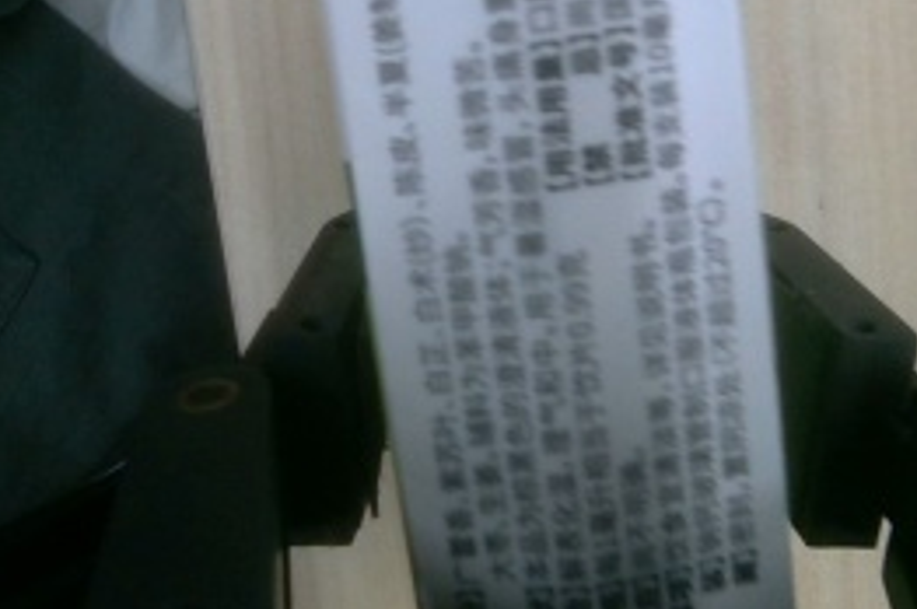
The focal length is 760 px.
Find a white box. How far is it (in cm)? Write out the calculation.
Position in the image: (537, 141)
Endpoints: (358, 229), (758, 187)
Apparent size = sqrt((758 - 358)^2 + (229 - 187)^2) = 402 px
Physical size ≈ 2.4 cm
Depth = focal length * physical size / apparent size = 760 * 2.4 / 402 = 4.5 cm
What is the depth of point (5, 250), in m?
0.213
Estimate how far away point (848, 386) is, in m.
0.073
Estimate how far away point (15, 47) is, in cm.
20.6
